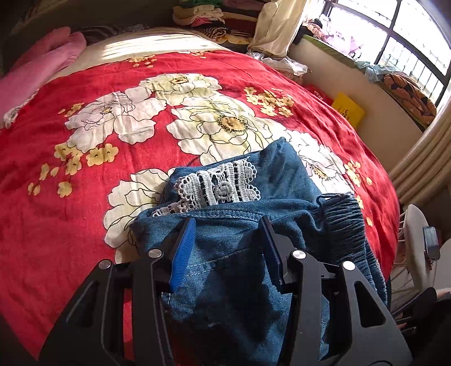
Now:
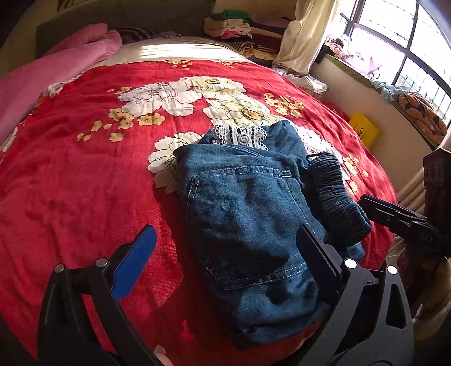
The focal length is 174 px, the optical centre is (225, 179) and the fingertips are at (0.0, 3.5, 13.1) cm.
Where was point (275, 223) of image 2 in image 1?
[276, 326]
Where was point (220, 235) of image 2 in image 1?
[208, 346]
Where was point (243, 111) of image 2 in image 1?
[221, 119]
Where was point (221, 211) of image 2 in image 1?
[207, 321]
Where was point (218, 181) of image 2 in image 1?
[197, 282]
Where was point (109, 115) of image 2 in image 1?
[54, 154]
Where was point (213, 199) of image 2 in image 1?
[195, 307]
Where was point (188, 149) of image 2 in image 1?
[148, 226]
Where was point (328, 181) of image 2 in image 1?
[349, 249]
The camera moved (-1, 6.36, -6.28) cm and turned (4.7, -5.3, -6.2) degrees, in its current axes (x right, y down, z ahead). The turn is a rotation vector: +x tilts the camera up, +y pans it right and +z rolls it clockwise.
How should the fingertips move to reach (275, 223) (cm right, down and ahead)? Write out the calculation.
Match in image 1: (276, 326)
Lens distortion: too large to triangulate
Estimated depth ≈ 12.5 cm
Right of the camera ≈ 3.8 cm
Down from the camera ≈ 3.3 cm
From the fingertips = (right, down, depth) - fingertips = (3.8, 3.3, 12.5) - (0.0, 3.5, 13.1) = (3.8, -0.2, -0.6) cm
Would the fingertips close on that exact spot? maybe
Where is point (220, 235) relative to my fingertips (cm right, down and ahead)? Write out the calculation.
Match in image 1: (208, 346)
Lens distortion: too large to triangulate
Estimated depth ≈ 12.1 cm
Right of the camera = (x - centre x) * depth / focal length = (220 - 225) * 12.1 / 174 = -0.3 cm
Down from the camera = (y - centre y) * depth / focal length = (235 - 179) * 12.1 / 174 = 3.9 cm
From the fingertips = (right, down, depth) - fingertips = (-0.3, 3.9, 12.1) - (0.0, 3.5, 13.1) = (-0.3, 0.4, -1.0) cm
Would the fingertips close on that exact spot? yes
